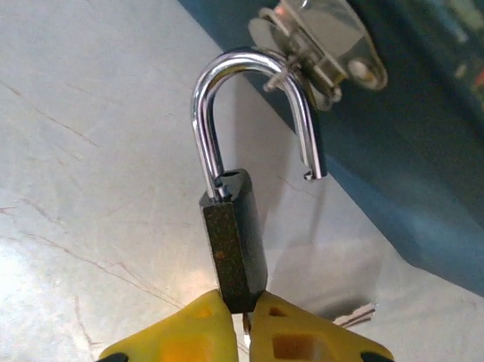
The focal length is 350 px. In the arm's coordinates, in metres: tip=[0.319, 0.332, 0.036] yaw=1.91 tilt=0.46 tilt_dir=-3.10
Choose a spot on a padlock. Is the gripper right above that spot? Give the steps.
Padlock: pixel (235, 251)
Spot straight below the gripper: (233, 291)
Error right in the image ≈ -0.002 m
Error up in the image ≈ 0.020 m
Image right, in the arm's axes = (cos(yaw), sin(yaw)) = (cos(1.91), sin(1.91)) = (-0.333, 0.943)
Image up, in the arm's axes = (-sin(yaw), cos(yaw)) = (-0.943, -0.333)
Move = error right * image right + error up * image up = -0.002 * (-0.333, 0.943) + 0.020 * (-0.943, -0.333) = (-0.018, -0.009) m
New position = tip + move = (0.319, 0.332) + (-0.018, -0.009) = (0.301, 0.323) m
Length of the move = sqrt((-0.018)^2 + (-0.009)^2) = 0.02012 m
Lined up (within 0.02 m)? 0.02012 >= 0.02, so no
